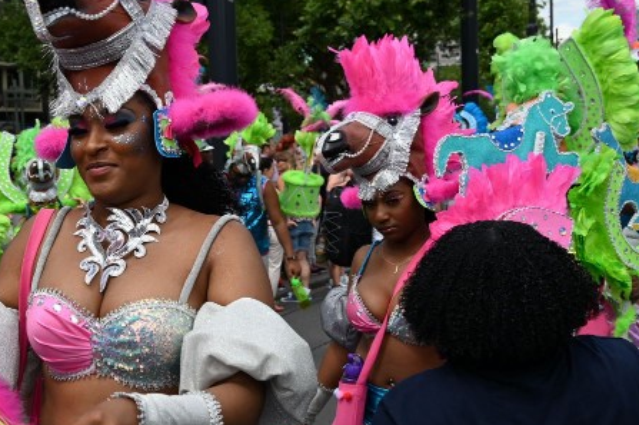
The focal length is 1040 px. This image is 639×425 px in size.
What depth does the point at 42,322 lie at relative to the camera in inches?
86.7

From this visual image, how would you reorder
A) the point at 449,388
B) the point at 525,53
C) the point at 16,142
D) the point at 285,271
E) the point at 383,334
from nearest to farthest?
1. the point at 449,388
2. the point at 383,334
3. the point at 525,53
4. the point at 16,142
5. the point at 285,271

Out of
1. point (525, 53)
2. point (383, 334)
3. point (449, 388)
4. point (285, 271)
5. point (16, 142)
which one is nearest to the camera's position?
point (449, 388)

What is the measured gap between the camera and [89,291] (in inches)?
90.0

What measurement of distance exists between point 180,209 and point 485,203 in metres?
0.98

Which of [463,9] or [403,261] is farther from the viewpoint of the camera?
[463,9]

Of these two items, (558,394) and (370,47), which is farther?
(370,47)

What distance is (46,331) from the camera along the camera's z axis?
2194mm

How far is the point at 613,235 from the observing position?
13.1 ft

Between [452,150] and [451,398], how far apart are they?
5.84 feet

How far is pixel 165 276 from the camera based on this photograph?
2.26 m

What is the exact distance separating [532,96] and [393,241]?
1.03m

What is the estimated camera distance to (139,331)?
218 cm

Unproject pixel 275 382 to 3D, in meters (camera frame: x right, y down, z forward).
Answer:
(-0.09, 0.34, 2.11)

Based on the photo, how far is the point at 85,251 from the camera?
91.8 inches

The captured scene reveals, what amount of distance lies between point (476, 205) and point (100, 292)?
1.18 metres

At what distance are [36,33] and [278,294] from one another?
1032 centimetres

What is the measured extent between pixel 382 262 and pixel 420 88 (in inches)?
26.4

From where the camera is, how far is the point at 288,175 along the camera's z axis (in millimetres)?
12029

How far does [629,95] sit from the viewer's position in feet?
14.0

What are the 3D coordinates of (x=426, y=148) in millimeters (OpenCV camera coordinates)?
(369, -227, 3775)

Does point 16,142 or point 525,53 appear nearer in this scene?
point 525,53

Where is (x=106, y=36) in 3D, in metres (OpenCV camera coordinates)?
(-0.48, -0.39, 2.29)
